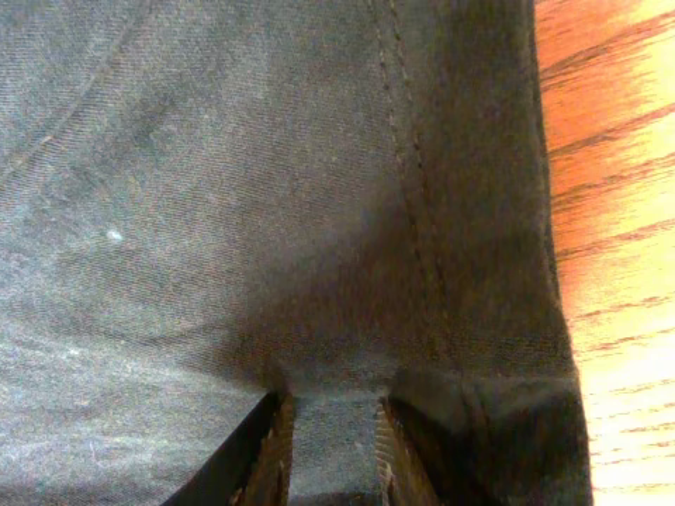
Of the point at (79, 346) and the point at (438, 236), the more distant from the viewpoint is the point at (79, 346).
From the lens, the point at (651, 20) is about 6.3 centimeters away.
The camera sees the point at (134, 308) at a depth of 9.7 centimeters.
